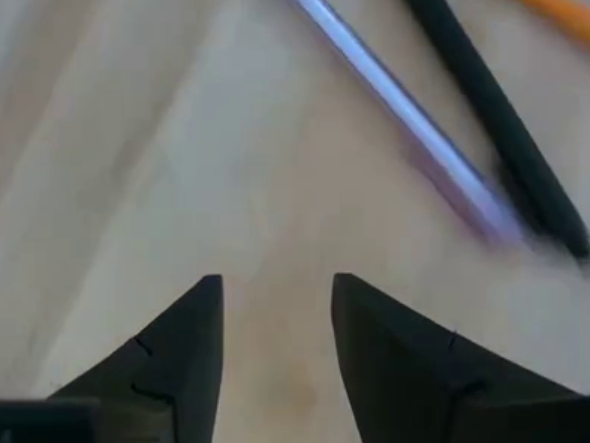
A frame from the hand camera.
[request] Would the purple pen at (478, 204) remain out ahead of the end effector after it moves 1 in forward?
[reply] Yes
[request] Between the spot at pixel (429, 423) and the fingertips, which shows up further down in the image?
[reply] The spot at pixel (429, 423)
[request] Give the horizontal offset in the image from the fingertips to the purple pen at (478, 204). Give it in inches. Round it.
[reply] Right: 3 in
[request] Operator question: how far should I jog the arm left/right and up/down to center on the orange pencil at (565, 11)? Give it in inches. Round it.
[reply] Right: 4 in and up: 3 in
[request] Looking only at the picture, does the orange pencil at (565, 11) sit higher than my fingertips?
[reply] Yes
